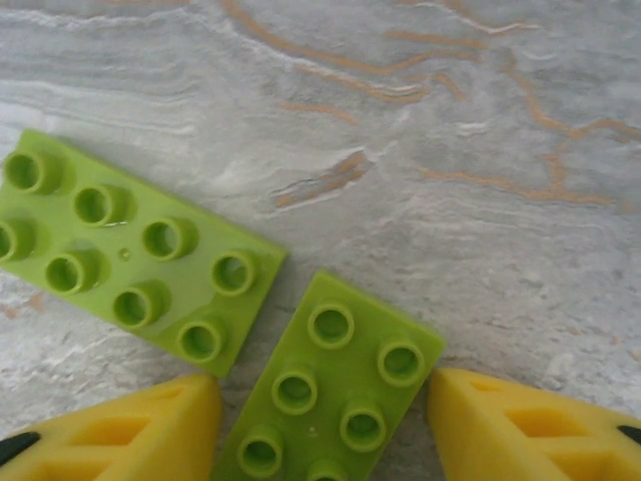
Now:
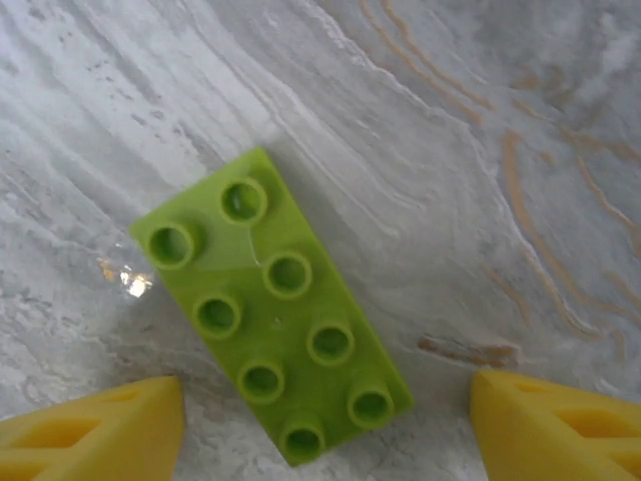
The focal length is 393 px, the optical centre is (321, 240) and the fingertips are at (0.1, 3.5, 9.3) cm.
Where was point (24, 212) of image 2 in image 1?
out of view
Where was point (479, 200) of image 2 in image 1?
[234, 56]
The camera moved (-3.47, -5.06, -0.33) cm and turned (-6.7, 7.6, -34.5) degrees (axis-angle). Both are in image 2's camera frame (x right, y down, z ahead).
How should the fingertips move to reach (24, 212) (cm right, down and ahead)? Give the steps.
In image 1: out of view, so can't triangulate
Estimated depth ≈ 8.5 cm
Right of the camera ≈ -6.6 cm
Down from the camera ≈ -0.6 cm
From the fingertips = (right, down, depth) - fingertips = (-6.6, -0.6, 8.5) - (0.1, 3.5, 9.3) = (-6.7, -4.1, -0.8) cm
Between the fingers? no
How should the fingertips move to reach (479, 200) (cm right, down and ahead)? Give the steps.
In image 1: (234, 56)
Lens distortion: small
Without the rotation = (234, 56) rotated by (6.7, -7.6, 34.5) degrees = (320, -40)
Disparity in y = -40 - 200 = -240 px
Pixels from centre = -40 - 240 = -280 px
Depth = (focal length · move down - pixels from centre · move ahead) / disparity = (393 · (-5.06) - (-280) · (-0.33)) / (-240) = (-1988.58 - 92.4) / (-240) = -2080.98 / (-240) = 8.7 cm
Right of the camera = (x - centre x) · depth / focal length = (479 - 321) · 8.7 / 393 = 3.5 cm
Down from the camera = (y - centre y) · depth / focal length = (200 - 240) · 8.7 / 393 = -0.9 cm
From the fingertips = (right, down, depth) - fingertips = (3.5, -0.9, 8.7) - (0.1, 3.5, 9.3) = (3.4, -4.4, -0.6) cm
Between the fingers? no
